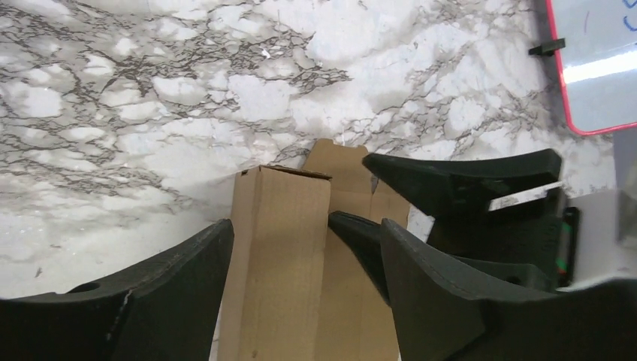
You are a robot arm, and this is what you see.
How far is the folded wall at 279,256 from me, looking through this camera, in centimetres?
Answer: 20.1 cm.
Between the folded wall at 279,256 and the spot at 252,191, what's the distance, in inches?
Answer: 1.7 in.
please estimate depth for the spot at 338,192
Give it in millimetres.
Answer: 319 mm.
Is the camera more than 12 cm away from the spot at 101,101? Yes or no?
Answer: Yes.
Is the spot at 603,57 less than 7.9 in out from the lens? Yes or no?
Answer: No.
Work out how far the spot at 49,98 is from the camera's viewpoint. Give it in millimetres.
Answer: 225 mm.
